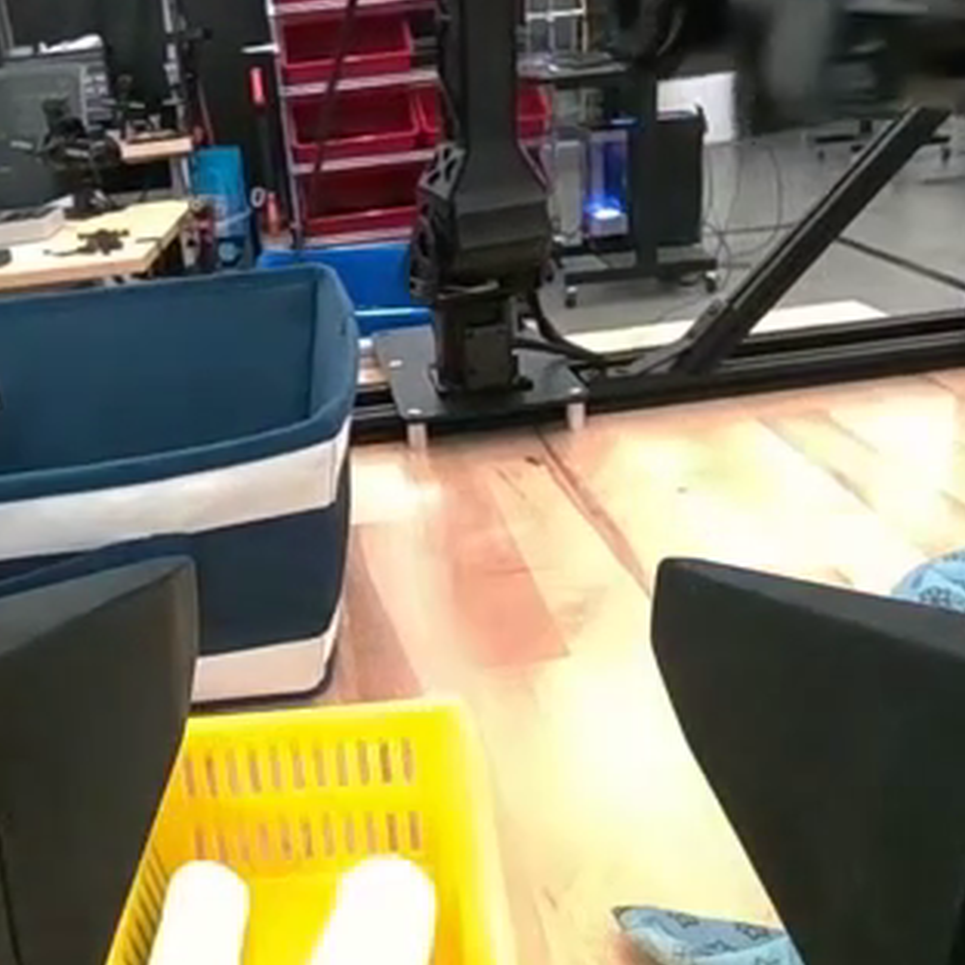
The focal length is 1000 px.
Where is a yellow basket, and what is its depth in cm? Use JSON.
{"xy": [312, 787], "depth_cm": 32.3}
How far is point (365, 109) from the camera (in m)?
3.76
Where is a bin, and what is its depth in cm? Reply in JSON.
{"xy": [106, 476], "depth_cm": 34.3}
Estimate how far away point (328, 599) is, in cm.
40.4
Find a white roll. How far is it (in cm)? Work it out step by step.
Pixel: (393, 907)
Edge pixels: (331, 920), (436, 920)
Span in pixels = 436 - 331 = 105 px
Actual span ~ 2.9 cm
Distance from the camera = focal length * actual span / span in pixels = 1000 * 2.9 / 105 = 27.6 cm
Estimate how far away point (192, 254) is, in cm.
229.6
